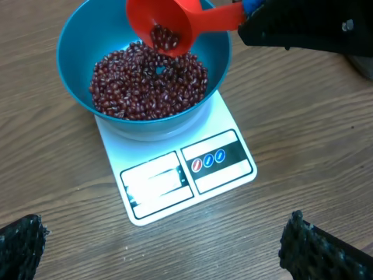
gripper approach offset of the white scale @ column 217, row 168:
6.8 inches.
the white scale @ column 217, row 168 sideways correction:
2.2 inches to the right.
